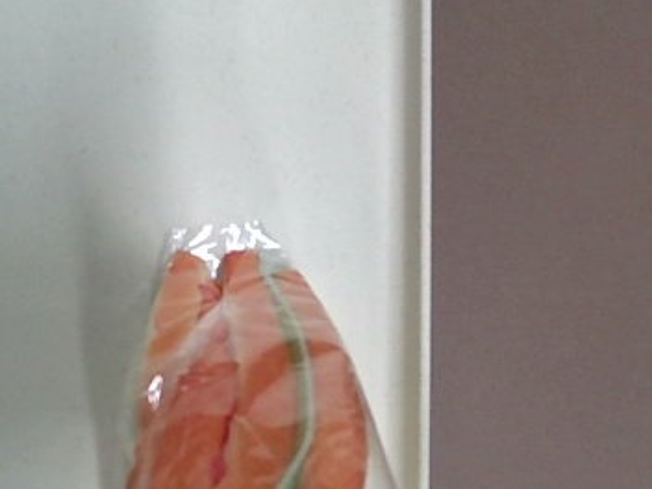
> Can you measure the surface at [545, 343] to the sandwich seen at [252, 428]?
approx. 143 millimetres
> Can you measure the surface at [71, 19] to the surface at [499, 197]?
approx. 145 millimetres
> Can you measure the surface at [300, 160] to the surface at [330, 0]?
approx. 52 millimetres
> Can you measure the surface at [541, 15] to the surface at [525, 149]?
approx. 47 millimetres
> Estimate how far from the lens the sandwich seen at [252, 428] is.
approx. 134 millimetres
> whats closer to the camera the surface at [71, 19] or the surface at [499, 197]
the surface at [71, 19]
